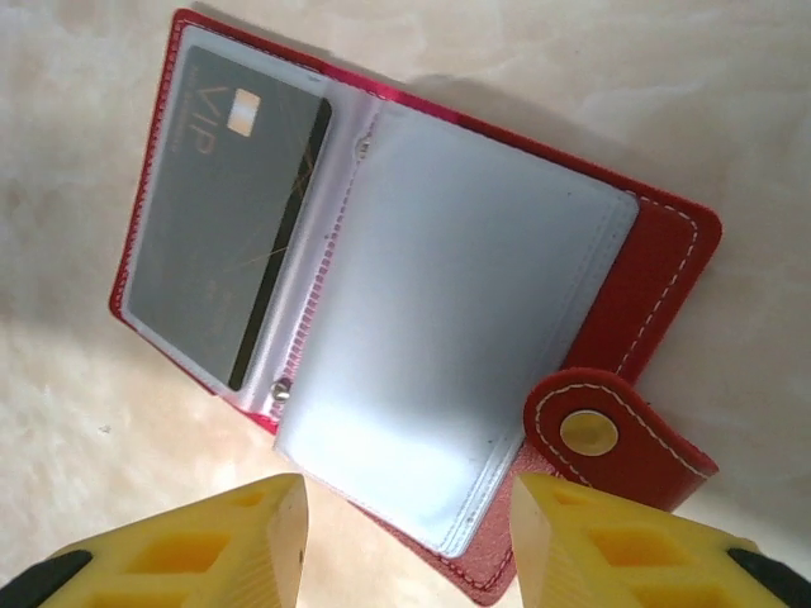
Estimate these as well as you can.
Q1. How far is the card holder near 651,274 beyond where the jaws currently end, along the gripper axis (centimetres)?
A1. 1.8 centimetres

Q2. Figure out whether the card holder near 651,274 lies left or right of the hand.
A2. right

Q3. Give the vertical distance between the gripper's pointing direction and the card holder near 651,274 in the hand-mounted camera view. [centimetres]
A3. up: 3.8 centimetres

